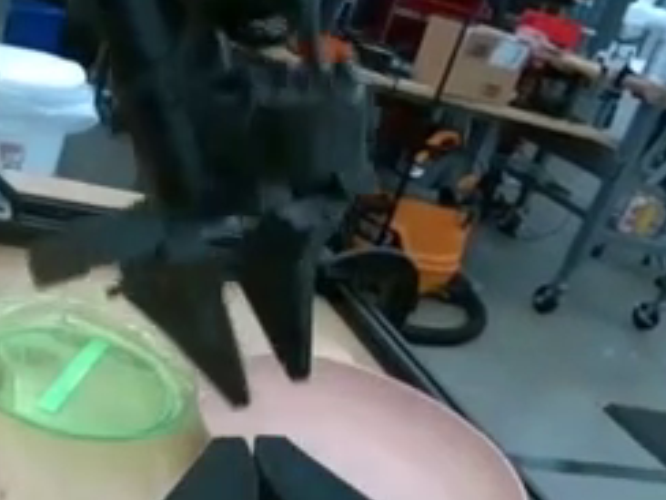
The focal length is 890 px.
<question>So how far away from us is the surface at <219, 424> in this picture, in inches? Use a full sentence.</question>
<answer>The estimated depth of the surface at <219, 424> from the camera is 20.4 in.</answer>
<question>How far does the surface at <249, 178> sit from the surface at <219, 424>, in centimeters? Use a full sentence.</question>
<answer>The distance separating the surface at <219, 424> and the surface at <249, 178> is roughly 18.6 cm.</answer>
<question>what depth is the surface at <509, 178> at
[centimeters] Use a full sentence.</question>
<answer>In this image, the depth of the surface at <509, 178> is roughly 457.7 cm.</answer>
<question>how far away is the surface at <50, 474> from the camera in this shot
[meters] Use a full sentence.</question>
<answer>The range from the camera to the surface at <50, 474> is 0.418 m.</answer>
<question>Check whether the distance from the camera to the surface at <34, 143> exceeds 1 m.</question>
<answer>yes</answer>
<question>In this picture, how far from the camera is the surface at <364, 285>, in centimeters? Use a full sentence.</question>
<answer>In camera coordinates, the surface at <364, 285> has a depth of 78.4 cm.</answer>
